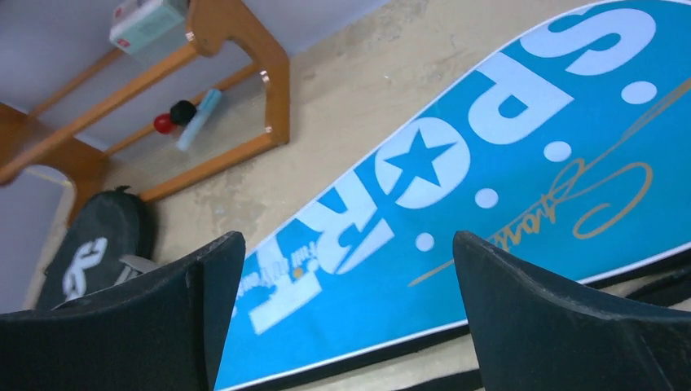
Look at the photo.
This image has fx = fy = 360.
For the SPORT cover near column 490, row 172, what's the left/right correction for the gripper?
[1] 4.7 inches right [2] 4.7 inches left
[1] 4.7 inches right
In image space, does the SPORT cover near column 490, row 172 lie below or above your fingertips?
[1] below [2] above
[2] above
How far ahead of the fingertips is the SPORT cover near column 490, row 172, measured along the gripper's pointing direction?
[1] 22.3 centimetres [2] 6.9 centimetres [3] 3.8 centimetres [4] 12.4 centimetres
[4] 12.4 centimetres
